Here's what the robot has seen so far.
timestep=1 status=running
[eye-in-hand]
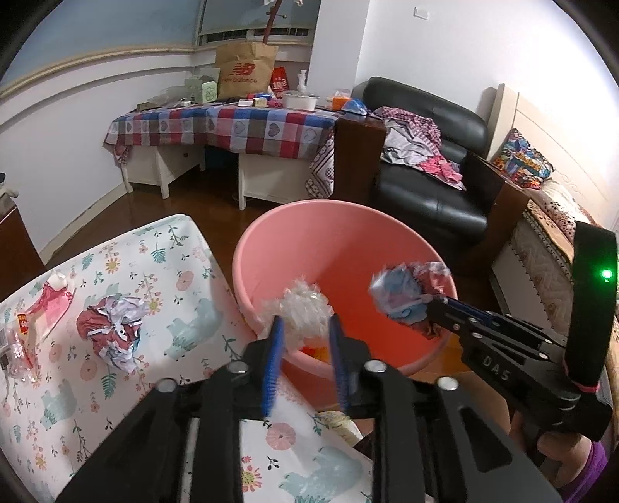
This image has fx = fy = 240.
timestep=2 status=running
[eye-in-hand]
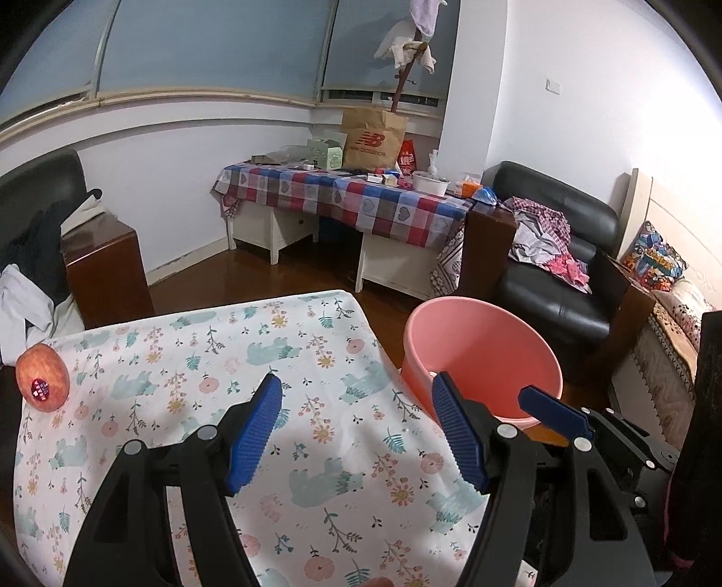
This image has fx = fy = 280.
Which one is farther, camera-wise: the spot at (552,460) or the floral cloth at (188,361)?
The floral cloth at (188,361) is deeper.
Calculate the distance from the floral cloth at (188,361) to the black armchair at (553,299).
Best guess: 109.9 centimetres.
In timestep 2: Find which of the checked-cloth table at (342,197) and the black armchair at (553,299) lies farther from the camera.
The checked-cloth table is the farther one.
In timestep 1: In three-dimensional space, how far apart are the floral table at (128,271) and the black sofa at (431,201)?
94.9 centimetres or so.
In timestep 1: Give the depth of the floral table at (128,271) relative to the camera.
About 21.3 centimetres from the camera.
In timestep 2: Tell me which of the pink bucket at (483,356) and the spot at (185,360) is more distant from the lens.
That's the pink bucket at (483,356).
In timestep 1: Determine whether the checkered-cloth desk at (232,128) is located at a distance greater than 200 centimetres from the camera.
No.
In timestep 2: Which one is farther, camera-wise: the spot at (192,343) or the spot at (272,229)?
It would be the spot at (272,229).
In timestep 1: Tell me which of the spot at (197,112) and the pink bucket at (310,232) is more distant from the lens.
The farther one is the spot at (197,112).
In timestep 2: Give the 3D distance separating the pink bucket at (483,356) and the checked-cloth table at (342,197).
Around 90.7 centimetres.
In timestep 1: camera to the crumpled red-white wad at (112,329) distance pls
Approximately 14.5 centimetres.
